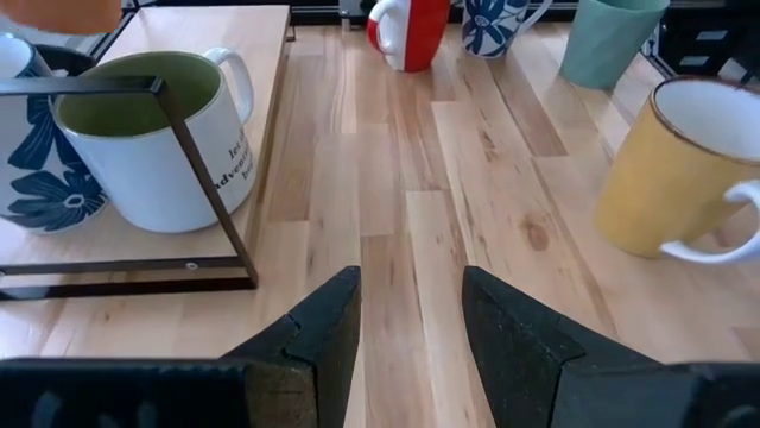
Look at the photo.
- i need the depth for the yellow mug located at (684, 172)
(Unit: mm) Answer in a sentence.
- The camera is 248 millimetres from the yellow mug located at (684, 172).
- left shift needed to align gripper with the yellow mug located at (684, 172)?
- no
